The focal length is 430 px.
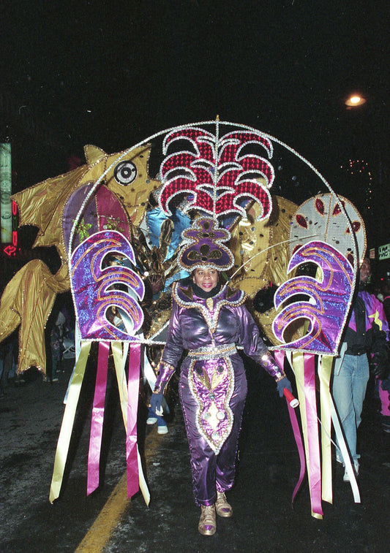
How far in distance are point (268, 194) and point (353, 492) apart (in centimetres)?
249

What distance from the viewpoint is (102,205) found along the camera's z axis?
14.8 feet

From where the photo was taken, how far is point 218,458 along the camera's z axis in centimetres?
326

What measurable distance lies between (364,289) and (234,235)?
1.63 metres

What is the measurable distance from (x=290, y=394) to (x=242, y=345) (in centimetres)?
53

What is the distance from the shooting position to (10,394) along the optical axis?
7297 millimetres

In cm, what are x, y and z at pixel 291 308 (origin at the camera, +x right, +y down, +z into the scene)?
(80, 27, 355)

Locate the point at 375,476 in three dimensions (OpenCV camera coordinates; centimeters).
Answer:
(165, 184, 393)

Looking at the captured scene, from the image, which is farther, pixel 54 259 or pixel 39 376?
pixel 54 259

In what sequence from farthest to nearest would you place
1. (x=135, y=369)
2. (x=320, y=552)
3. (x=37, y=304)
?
1. (x=37, y=304)
2. (x=135, y=369)
3. (x=320, y=552)

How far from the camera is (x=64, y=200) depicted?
4.80 m

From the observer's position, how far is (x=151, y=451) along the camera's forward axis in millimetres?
4566

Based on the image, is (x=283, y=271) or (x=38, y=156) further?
(x=38, y=156)

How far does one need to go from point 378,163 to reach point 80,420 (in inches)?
376

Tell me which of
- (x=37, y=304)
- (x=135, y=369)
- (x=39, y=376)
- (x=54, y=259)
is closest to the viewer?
(x=135, y=369)

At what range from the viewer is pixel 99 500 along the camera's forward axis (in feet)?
11.6

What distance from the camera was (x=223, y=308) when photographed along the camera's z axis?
131 inches

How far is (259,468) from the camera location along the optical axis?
4.17 meters

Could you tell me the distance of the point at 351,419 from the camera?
3840mm

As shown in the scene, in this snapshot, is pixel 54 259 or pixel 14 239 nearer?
pixel 14 239

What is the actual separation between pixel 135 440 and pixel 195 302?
1.23 metres

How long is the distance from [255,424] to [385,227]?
1008 cm

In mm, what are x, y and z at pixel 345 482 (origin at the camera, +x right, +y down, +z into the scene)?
(1333, 1824, 3793)
